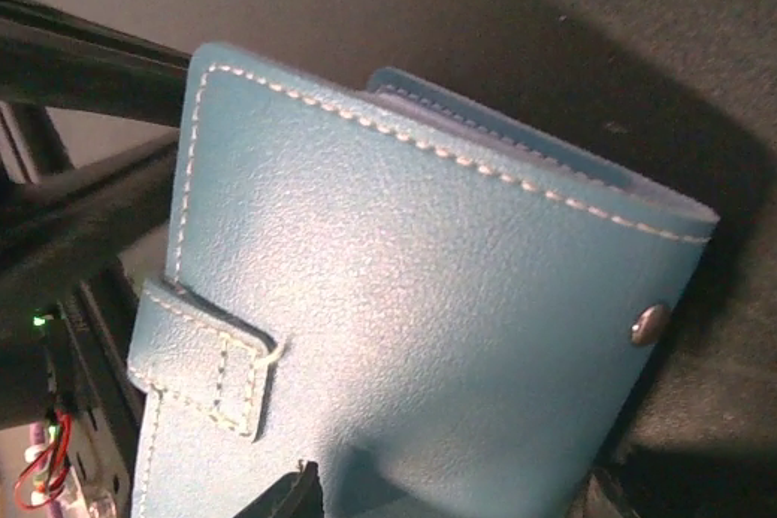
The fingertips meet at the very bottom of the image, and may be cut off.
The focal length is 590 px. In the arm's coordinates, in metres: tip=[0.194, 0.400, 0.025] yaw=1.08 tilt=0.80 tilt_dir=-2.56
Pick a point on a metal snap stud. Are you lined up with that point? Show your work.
Metal snap stud: at (649, 326)
Going straight down, the gripper lands at: (456, 500)
Gap right in the image ≈ 0.028 m
Gap up in the image ≈ 0.031 m
Image right, in the arm's axes = (cos(yaw), sin(yaw)) = (cos(1.08), sin(1.08)) = (0.471, 0.882)
Image up, in the arm's axes = (-sin(yaw), cos(yaw)) = (-0.882, 0.471)
Move = gap right × image right + gap up × image up = 0.028 × (0.471, 0.882) + 0.031 × (-0.882, 0.471) = (-0.014, 0.039) m
Target = tip + move = (0.194, 0.400) + (-0.014, 0.039) = (0.180, 0.439) m
Length of the move = √((-0.014)² + 0.039²) = 0.041 m
Lined up (within 0.02 m)? 0.041 ≥ 0.02, so no
